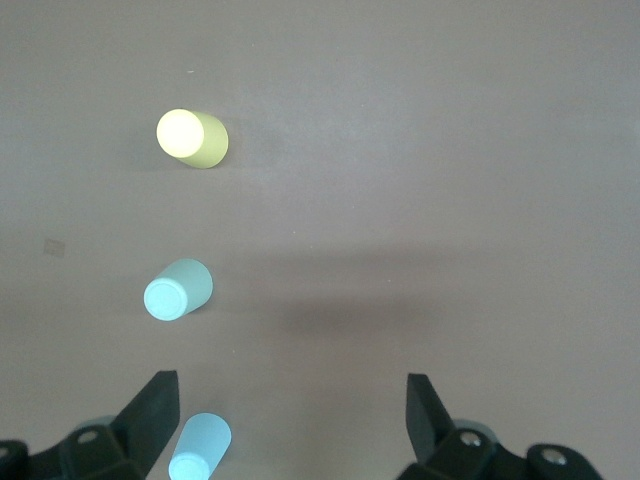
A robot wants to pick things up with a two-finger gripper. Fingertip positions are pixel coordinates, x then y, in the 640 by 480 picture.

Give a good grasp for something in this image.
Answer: [[183, 169], [202, 106]]

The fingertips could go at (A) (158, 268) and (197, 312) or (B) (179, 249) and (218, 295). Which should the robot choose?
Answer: A

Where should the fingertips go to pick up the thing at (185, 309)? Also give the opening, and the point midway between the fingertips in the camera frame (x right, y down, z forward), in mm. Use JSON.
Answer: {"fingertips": [[158, 265], [195, 316]], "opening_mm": 83, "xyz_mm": [-193, 66, 513]}

